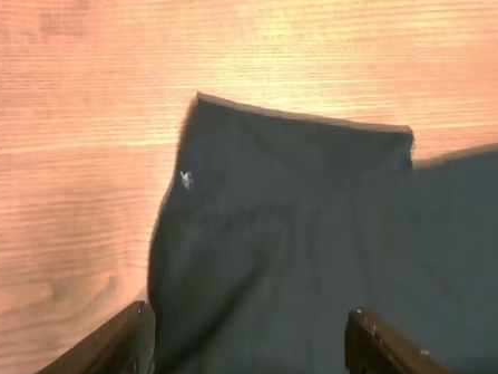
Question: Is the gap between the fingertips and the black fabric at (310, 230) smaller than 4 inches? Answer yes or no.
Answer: no

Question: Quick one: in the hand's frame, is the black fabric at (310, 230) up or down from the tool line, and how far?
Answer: 3.1 inches down

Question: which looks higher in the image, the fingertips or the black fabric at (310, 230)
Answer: the black fabric at (310, 230)

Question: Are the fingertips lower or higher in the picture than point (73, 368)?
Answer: higher

